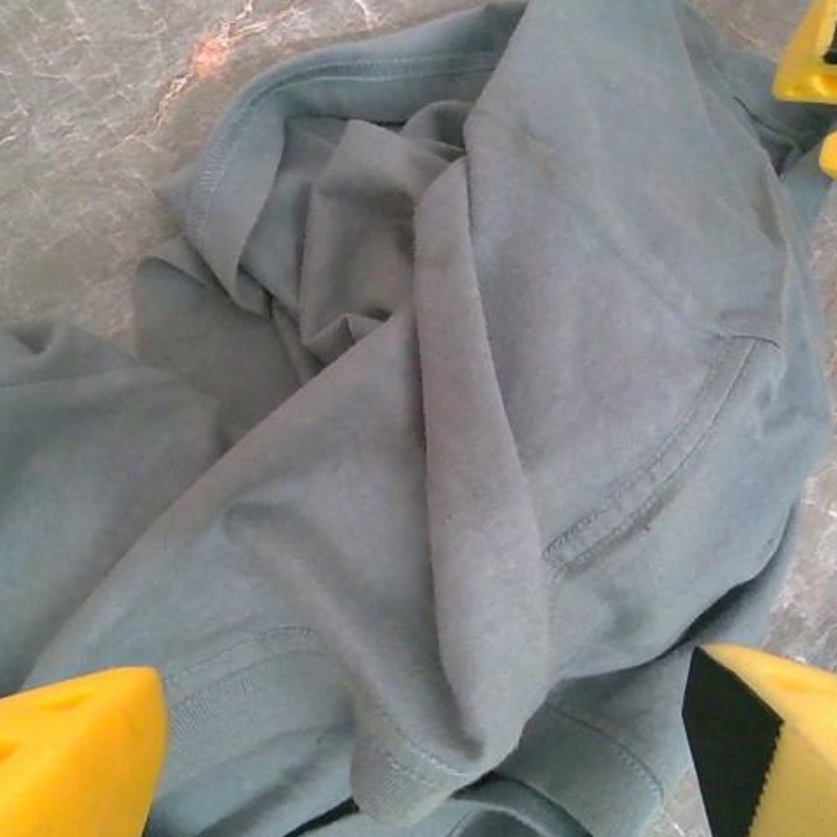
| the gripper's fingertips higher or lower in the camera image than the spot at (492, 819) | higher |
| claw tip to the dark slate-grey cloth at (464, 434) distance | 0.078 metres |
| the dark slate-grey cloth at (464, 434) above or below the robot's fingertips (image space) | above |
